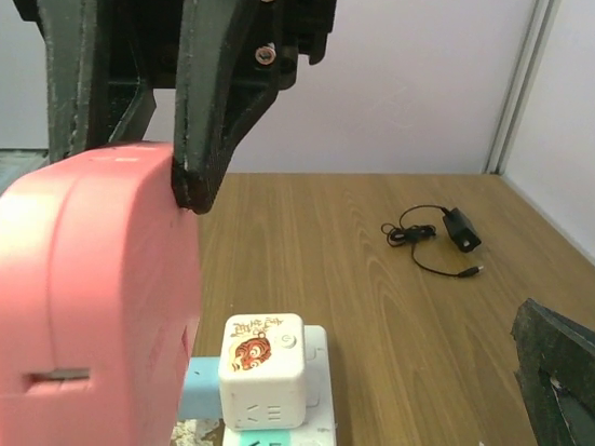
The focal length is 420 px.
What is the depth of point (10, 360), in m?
0.050
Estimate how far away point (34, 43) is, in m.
0.621
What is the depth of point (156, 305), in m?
0.065
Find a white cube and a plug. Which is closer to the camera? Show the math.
White cube: at (264, 348), depth ≈ 28.3 cm
Plug: at (458, 225), depth ≈ 54.1 cm
Comparison: 28.3 < 54.1
Answer: white cube
